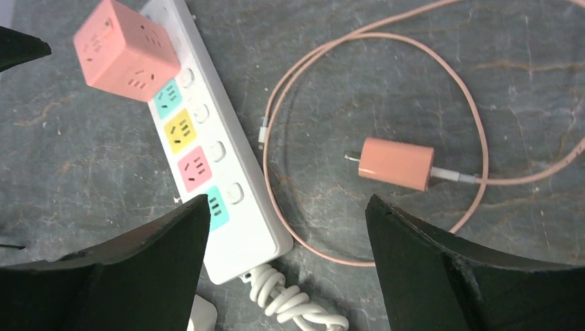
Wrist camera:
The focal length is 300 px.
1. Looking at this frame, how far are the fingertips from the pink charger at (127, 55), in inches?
About 7.9 inches from the pink charger at (127, 55).
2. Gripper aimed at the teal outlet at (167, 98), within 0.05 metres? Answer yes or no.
No
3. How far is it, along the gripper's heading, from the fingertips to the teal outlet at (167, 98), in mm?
About 159 millimetres along the axis.
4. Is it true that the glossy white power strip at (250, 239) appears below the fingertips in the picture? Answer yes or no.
Yes.
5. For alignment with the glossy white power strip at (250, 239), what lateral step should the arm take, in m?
From here, 0.031 metres to the left.
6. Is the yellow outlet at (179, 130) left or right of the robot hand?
That's left.
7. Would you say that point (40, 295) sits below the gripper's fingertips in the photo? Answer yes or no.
Yes.
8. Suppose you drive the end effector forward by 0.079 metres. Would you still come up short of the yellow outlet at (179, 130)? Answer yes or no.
Yes
